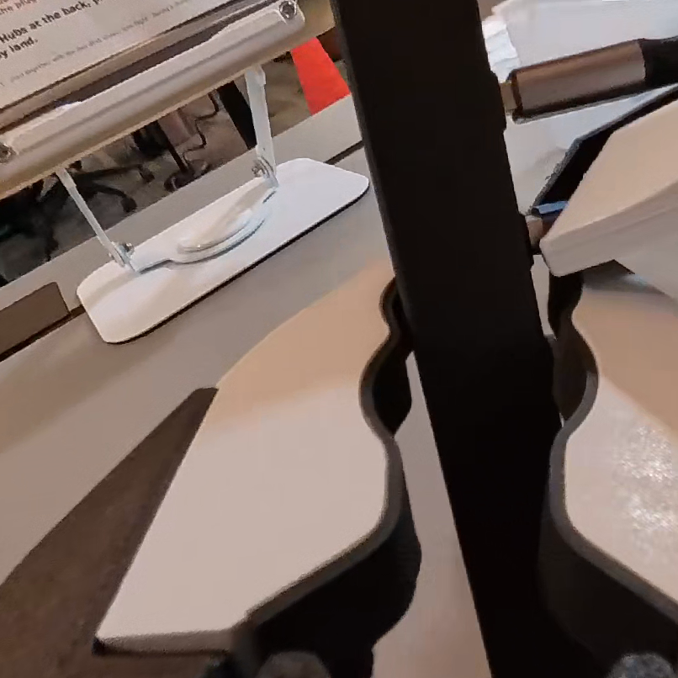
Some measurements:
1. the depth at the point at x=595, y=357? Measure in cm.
Around 9.3 centimetres.
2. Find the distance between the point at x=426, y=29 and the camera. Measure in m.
Around 0.096 metres.
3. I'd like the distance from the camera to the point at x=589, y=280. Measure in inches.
Around 4.3 inches.
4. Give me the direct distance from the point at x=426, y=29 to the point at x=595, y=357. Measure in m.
Around 0.054 metres.
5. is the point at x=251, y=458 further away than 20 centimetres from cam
No.
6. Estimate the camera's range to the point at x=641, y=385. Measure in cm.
Around 8.7 centimetres.
